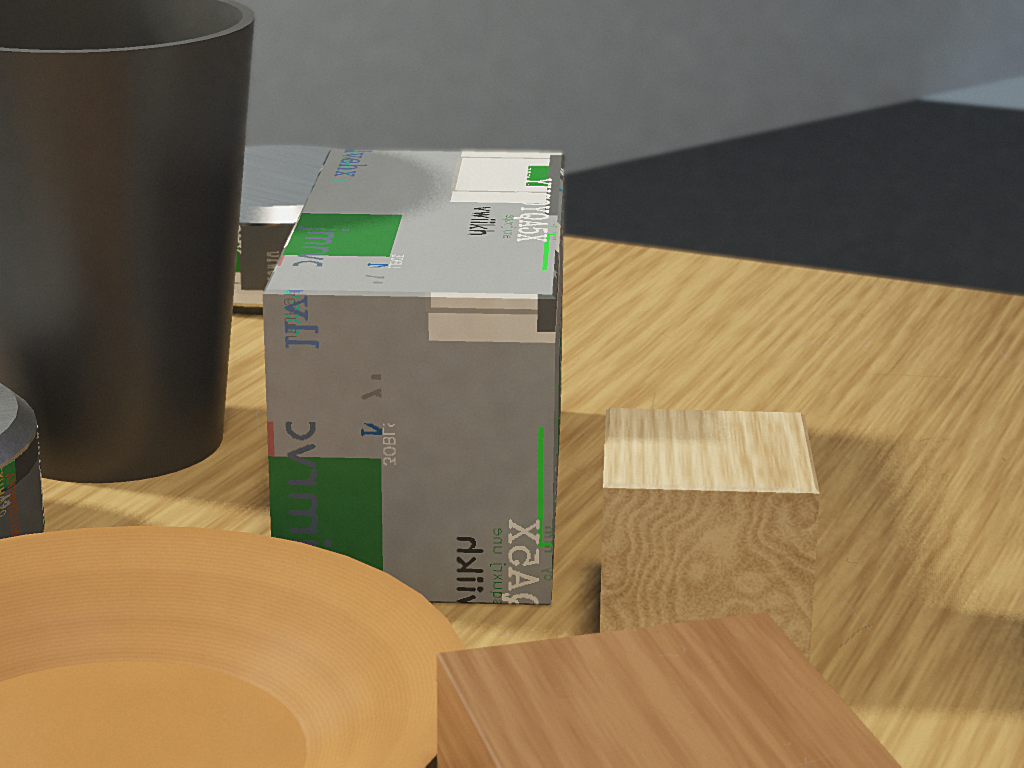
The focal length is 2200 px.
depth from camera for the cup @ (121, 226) 0.53 m or so.
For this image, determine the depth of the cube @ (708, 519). It's roughly 0.45 m from the lens.
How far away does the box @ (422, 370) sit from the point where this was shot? 0.48 m from the camera.
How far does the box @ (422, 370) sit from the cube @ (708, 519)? Best guess: 0.07 m.
